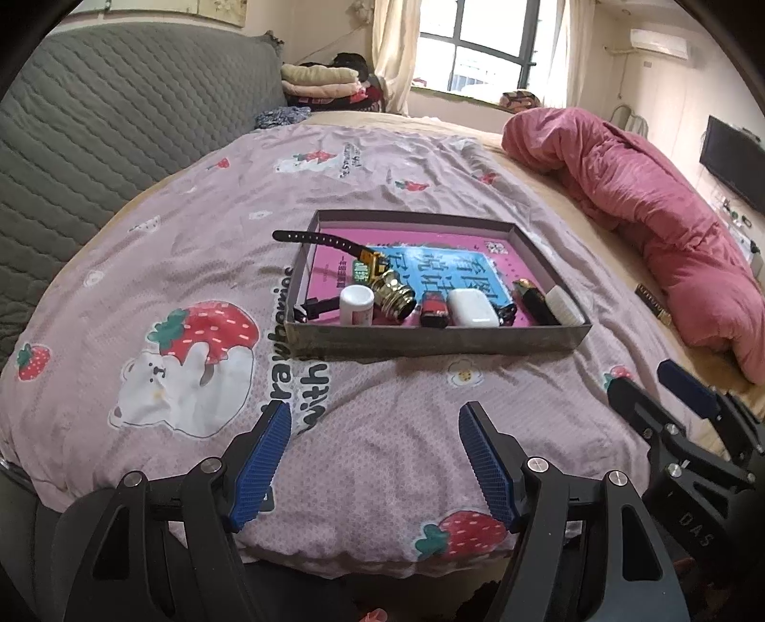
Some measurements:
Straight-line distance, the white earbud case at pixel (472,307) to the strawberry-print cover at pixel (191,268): 324 millimetres.
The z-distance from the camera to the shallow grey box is 243 millimetres.
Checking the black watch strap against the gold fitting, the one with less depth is the gold fitting.
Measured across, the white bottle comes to 26 millimetres.
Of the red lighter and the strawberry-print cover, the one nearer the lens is the red lighter.
